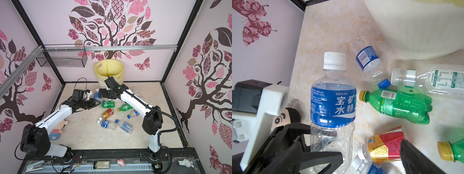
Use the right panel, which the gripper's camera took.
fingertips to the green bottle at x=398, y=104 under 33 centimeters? yes
